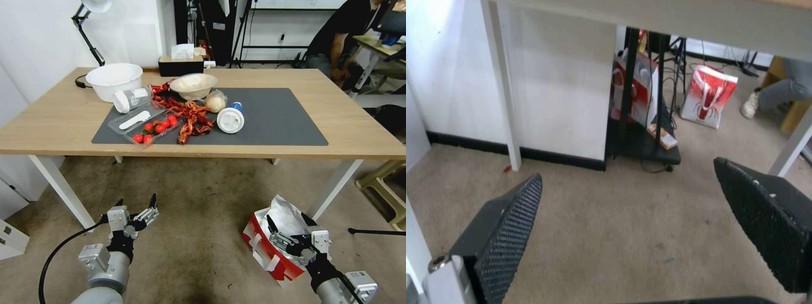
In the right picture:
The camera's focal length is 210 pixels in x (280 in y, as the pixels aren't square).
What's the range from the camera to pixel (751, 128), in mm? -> Around 1659 millimeters
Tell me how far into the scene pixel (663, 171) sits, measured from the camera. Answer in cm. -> Around 115.4 centimeters
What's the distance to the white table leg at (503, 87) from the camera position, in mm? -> Around 811 millimeters
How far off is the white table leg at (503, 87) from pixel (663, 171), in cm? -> Around 84.1 centimeters
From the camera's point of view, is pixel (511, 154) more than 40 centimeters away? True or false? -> True
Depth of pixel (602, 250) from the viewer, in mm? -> Around 794 millimeters
